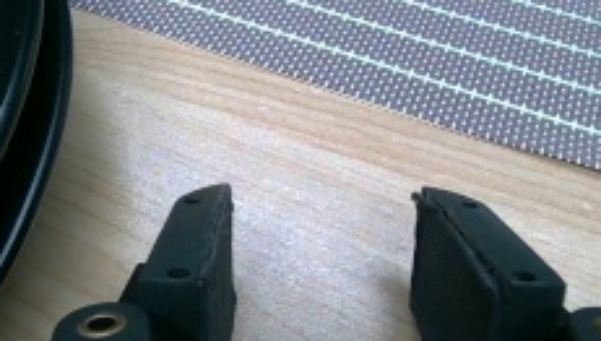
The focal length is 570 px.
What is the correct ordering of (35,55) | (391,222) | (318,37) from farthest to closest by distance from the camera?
(318,37)
(391,222)
(35,55)

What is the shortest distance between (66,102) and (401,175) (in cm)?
7.2

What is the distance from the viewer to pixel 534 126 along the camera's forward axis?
0.451 feet

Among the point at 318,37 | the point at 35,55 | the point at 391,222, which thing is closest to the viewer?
the point at 35,55

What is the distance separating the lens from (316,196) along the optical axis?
0.407ft

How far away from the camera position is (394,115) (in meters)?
0.14

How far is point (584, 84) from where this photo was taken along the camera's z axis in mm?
146

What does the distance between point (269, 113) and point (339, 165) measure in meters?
0.02

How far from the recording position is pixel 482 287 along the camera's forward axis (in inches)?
2.78

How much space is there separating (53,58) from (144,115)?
3.3 centimetres

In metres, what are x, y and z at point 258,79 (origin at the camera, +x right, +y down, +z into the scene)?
(-0.010, -0.022, 0.142)

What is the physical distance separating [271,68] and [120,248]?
59 millimetres

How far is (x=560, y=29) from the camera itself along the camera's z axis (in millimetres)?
156

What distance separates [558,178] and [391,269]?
4.6 cm

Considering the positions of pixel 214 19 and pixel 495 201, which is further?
pixel 214 19

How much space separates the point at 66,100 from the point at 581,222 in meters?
0.11

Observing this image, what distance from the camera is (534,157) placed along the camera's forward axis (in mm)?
133

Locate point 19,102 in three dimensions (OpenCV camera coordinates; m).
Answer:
(-0.044, -0.011, 0.087)

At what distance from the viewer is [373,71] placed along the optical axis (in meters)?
0.14

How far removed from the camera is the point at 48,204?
120mm

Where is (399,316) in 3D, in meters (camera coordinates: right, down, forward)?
(0.019, 0.029, 0.110)

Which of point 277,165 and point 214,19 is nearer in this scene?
point 277,165

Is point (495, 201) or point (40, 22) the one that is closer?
point (40, 22)
